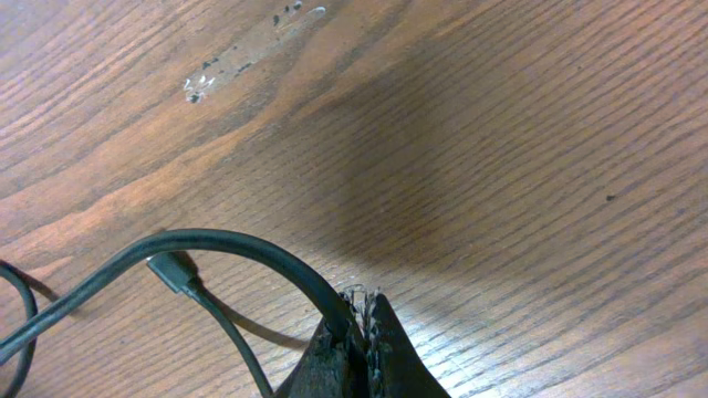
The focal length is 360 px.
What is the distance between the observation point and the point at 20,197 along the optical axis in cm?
19.5

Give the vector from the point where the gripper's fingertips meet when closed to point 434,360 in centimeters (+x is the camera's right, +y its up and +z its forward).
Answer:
(3.5, -3.3, 5.4)

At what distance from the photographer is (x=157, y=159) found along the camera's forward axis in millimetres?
182

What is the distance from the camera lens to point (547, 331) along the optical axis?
0.466ft

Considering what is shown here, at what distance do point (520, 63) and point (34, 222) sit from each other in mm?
257

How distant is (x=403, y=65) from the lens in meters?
0.16

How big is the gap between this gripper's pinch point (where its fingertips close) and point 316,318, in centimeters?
7.0

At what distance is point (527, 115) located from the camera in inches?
5.94

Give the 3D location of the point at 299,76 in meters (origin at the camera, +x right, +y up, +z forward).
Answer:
(-0.025, 0.058, 0.171)

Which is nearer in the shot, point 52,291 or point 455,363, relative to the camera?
point 455,363

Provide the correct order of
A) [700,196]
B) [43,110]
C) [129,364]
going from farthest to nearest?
[43,110] → [129,364] → [700,196]

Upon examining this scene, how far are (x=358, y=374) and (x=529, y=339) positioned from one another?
11.0 centimetres

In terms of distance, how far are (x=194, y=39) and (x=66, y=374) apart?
0.602ft

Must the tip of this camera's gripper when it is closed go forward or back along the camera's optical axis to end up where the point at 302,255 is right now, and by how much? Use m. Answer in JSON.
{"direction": "forward", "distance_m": 0.069}

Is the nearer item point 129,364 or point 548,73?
point 548,73

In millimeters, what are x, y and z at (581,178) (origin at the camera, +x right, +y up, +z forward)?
(94, 8, 145)

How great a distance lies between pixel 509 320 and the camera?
14.5 cm

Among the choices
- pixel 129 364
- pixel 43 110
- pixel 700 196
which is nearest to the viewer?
pixel 700 196

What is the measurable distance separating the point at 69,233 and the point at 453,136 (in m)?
0.20

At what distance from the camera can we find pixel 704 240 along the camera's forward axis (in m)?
0.14

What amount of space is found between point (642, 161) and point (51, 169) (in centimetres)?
28.4

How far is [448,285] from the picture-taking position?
151mm

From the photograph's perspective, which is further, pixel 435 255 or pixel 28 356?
pixel 28 356

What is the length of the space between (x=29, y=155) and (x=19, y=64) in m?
0.05

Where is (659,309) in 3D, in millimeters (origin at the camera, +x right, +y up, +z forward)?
(118, -43, 136)

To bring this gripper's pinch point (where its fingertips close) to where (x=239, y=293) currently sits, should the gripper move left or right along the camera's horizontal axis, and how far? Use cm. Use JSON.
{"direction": "left", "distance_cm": 5.2}

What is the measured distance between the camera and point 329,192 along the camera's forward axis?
16.4 cm
